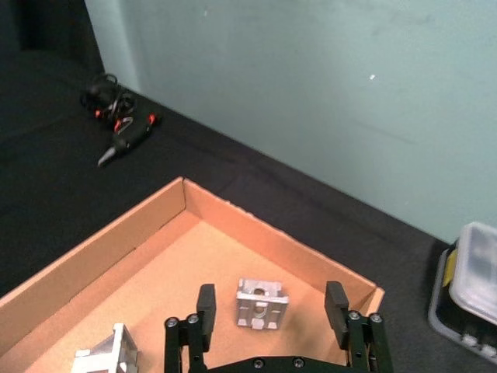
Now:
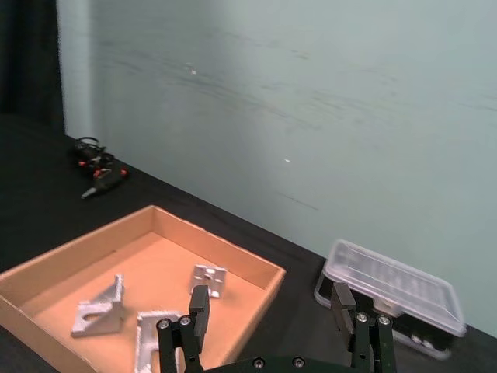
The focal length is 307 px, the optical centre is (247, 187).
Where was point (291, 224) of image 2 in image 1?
[374, 162]
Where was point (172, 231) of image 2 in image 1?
[211, 214]
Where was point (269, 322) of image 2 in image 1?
out of view
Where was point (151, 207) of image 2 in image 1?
[179, 181]
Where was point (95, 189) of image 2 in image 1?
[114, 149]
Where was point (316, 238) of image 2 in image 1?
[408, 181]
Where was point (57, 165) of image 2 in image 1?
[74, 116]
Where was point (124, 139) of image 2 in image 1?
[166, 63]
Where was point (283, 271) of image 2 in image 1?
[381, 292]
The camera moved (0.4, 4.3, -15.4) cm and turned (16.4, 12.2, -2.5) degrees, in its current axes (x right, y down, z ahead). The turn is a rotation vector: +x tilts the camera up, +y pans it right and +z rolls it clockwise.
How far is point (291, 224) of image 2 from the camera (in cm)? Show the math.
In image 1: (374, 162)
Lens distortion: small
With the camera's turn undone = (374, 162) rotated by (-16.4, -12.2, 2.5) degrees = (303, 254)
Disparity in y = 254 - 224 = 30 px
Pixels from centre = 254 - 187 = 67 px
Depth = (focal length * move down - pixels from centre * move ahead) / disparity = (307 * 4.3 - 67 * (-15.4)) / 30 = (1320.1 - (-1031.8)) / 30 = 2351.9 / 30 = 78.4 cm
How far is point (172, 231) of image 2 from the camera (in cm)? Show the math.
In image 1: (211, 214)
Lens distortion: small
With the camera's turn undone = (211, 214) rotated by (-16.4, -12.2, 2.5) degrees = (133, 308)
Disparity in y = 308 - 231 = 77 px
Pixels from centre = 308 - 187 = 121 px
Depth = (focal length * move down - pixels from centre * move ahead) / disparity = (307 * 4.3 - 121 * (-15.4)) / 77 = (1320.1 - (-1863.4)) / 77 = 3183.5 / 77 = 41.3 cm
